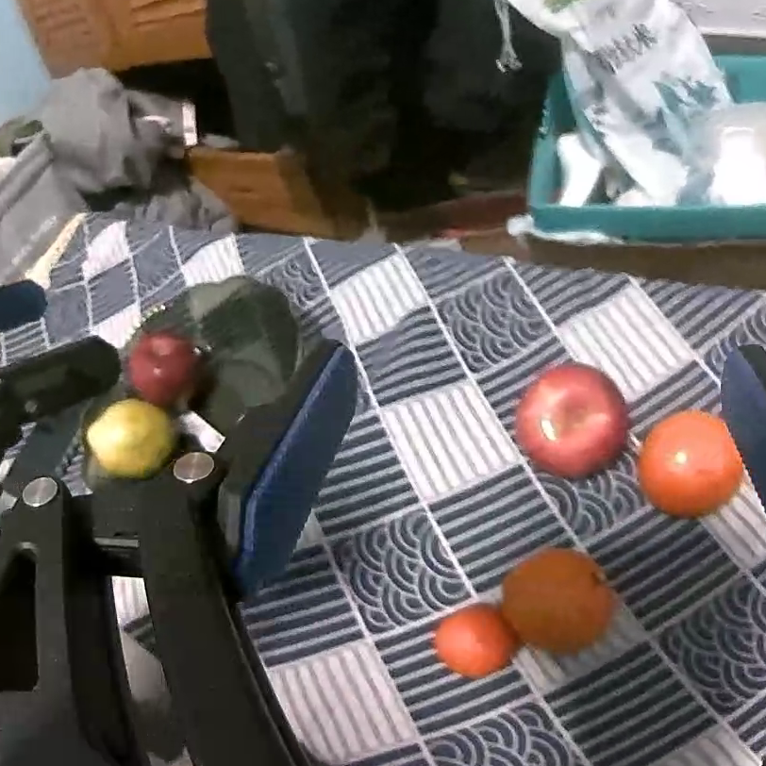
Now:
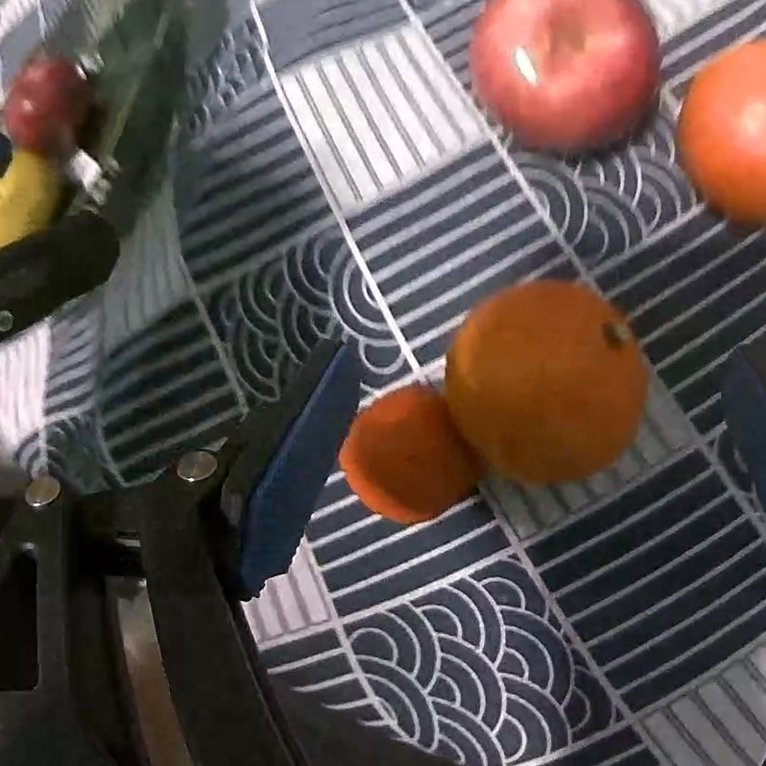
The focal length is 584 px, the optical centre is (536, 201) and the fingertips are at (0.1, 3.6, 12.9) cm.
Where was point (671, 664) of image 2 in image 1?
[633, 757]
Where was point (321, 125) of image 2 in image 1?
[410, 444]
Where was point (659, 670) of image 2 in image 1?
[626, 760]
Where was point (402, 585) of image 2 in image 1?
[465, 716]
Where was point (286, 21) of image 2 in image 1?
[380, 365]
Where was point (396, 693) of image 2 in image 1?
out of view
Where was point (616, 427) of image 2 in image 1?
[595, 624]
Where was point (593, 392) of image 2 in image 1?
[584, 605]
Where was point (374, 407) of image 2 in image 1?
[450, 617]
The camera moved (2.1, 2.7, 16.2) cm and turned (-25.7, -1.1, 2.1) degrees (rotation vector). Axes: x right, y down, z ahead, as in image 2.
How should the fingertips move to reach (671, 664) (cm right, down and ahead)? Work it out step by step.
Match in image 1: (633, 757)
Lens distortion: too large to triangulate
Depth ≈ 14.1 cm
Right of the camera ≈ 4.4 cm
Down from the camera ≈ 15.0 cm
Offset = (right, down, depth) − fingertips = (4.4, 15.0, 14.1) − (0.1, 3.6, 12.9) = (4.3, 11.4, 1.2) cm
If I closed now, would that point be between the fingertips? no
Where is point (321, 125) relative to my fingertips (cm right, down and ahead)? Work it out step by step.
Match in image 1: (410, 444)
Lens distortion: large, but it has little effect on this depth
With the camera's turn undone = (410, 444) rotated by (25.7, 1.1, -2.1) degrees = (435, 173)
Disparity in x = 435 − 321 = 114 px
Pixels from centre = 435 − 536 = -101 px
Depth = (focal length × move right − pixels from centre × move ahead) / disparity = (584 × 2.1 − (-101) × 16.2) / 114 = (1226.4 − (-1636.2)) / 114 = 2862.6 / 114 = 25.1 cm
Right of the camera ≈ -9.8 cm
Down from the camera ≈ -3.5 cm
Offset = (right, down, depth) − fingertips = (-9.8, -3.5, 25.1) − (0.1, 3.6, 12.9) = (-9.9, -7.1, 12.2) cm
If I closed now, would that point be between the fingertips? no
